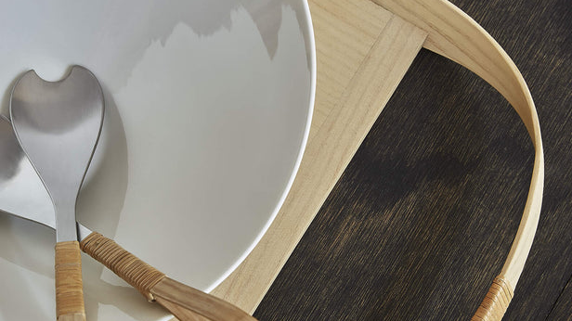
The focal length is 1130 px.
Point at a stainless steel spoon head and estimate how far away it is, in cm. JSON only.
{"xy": [58, 135], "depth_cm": 74.0}
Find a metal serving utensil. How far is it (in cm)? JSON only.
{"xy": [62, 173], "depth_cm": 72.9}
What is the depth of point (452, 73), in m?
0.872
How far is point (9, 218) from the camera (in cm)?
72.5
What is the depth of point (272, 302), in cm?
84.8
